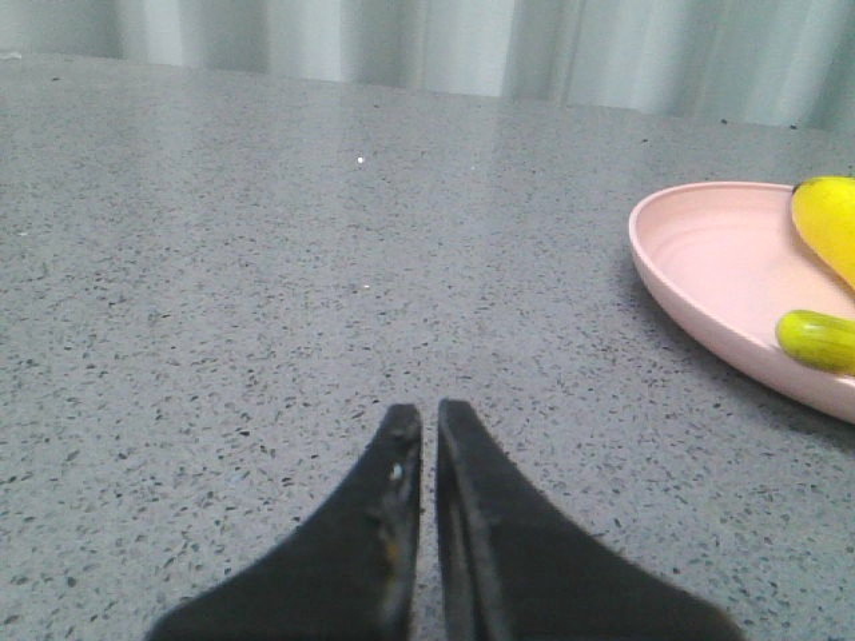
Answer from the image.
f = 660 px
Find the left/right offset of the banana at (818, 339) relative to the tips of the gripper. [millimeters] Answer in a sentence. Taken left-right from the claw, the banana at (818, 339) is located 121 mm right.
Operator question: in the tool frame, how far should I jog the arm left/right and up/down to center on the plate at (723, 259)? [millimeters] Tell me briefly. Shift 150 mm right and 28 mm down.
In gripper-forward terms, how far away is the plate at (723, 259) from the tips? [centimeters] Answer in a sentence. Projected onto the approach axis, the distance from the fingertips to the plate at (723, 259) comes to 21.6 cm.
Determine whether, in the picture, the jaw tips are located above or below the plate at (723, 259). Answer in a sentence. In the picture, the jaw tips are below the plate at (723, 259).
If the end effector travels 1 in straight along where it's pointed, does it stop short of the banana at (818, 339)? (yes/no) Yes.
